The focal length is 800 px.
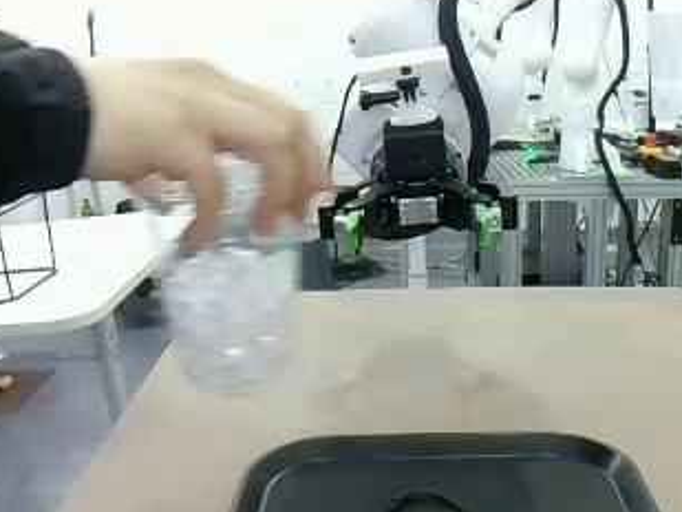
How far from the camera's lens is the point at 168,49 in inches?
158.25

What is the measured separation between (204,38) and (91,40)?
63.2 cm

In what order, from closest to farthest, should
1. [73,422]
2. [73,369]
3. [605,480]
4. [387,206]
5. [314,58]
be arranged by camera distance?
[605,480] < [387,206] < [73,422] < [73,369] < [314,58]

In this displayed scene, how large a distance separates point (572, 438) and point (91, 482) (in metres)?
0.350

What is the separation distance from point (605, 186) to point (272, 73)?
2.139 metres

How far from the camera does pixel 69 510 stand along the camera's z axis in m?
0.512

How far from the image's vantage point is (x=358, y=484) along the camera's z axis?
525mm

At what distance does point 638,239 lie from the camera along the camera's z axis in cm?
246.5

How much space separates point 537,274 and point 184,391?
219.1cm

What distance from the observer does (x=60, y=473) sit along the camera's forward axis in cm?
232.3

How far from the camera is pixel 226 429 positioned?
2.025 feet

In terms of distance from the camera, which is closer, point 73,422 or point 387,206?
point 387,206

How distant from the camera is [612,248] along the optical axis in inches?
98.62

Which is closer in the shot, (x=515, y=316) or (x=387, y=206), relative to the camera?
(x=387, y=206)

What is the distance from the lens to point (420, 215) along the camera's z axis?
63.2 cm

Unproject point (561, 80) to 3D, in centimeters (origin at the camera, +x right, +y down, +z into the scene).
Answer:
(70.1, -57.9, 248.0)

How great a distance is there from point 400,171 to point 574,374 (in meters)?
0.239

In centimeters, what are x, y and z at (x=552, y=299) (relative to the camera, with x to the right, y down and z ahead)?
(23.6, 4.5, 87.0)

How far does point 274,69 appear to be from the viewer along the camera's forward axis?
3985 mm

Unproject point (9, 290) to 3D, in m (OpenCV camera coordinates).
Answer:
(-0.427, 0.035, 0.974)

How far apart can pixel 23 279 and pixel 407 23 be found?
2.226ft

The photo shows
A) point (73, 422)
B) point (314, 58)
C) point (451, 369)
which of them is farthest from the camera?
point (314, 58)

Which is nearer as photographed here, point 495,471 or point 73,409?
point 495,471
